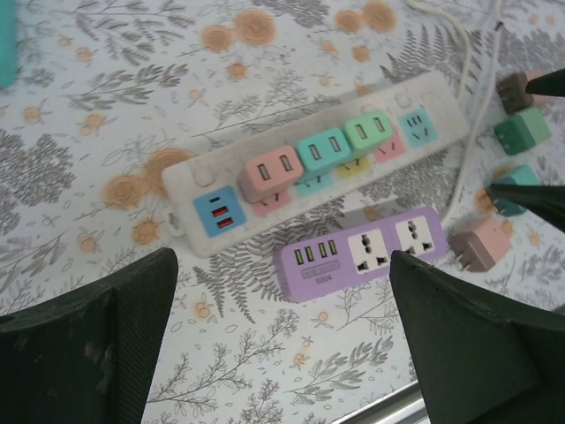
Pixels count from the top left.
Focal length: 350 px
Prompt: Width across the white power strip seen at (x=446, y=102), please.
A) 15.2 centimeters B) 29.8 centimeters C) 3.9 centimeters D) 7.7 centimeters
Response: D

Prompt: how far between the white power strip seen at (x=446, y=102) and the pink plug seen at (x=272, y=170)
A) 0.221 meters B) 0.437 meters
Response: A

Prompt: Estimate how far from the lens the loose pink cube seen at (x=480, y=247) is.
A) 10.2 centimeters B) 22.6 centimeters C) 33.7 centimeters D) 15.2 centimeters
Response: C

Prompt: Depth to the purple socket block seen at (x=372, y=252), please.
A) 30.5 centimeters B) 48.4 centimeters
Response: A

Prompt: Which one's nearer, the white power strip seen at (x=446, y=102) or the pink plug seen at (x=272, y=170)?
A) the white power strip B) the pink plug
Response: B

